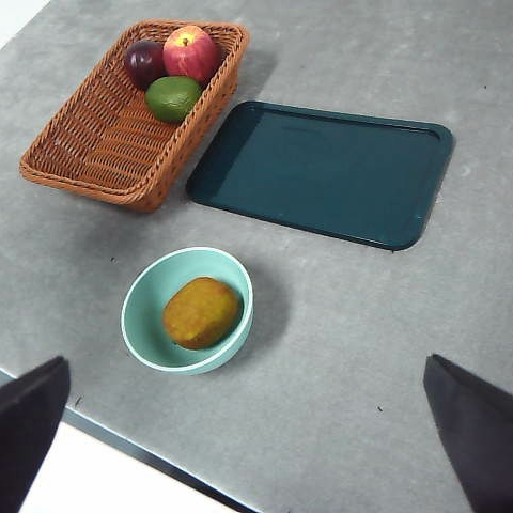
In this image, how far are the gripper's fingertips from the orange-brown fruit?
=> ~11.9 inches
In this image, how far are the gripper's fingertips from the plate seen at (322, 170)?
=> ~17.0 inches
In this image, how far are the gripper's fingertips from the mint-teal bowl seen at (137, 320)?
=> ~12.9 inches
